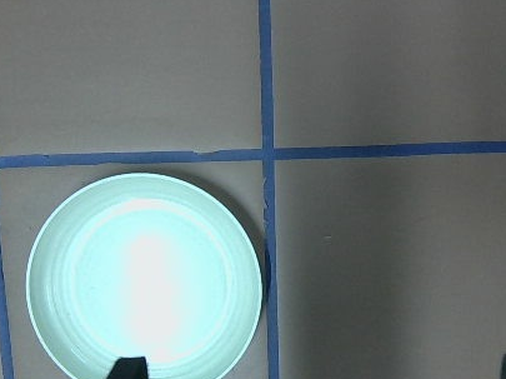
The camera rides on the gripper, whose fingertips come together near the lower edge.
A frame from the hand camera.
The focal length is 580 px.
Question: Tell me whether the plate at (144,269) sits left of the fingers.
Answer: yes

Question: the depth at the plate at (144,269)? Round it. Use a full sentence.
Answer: From the lens, the plate at (144,269) is about 50 cm away.

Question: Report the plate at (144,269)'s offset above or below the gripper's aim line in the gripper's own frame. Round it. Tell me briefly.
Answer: Go 6 cm down.

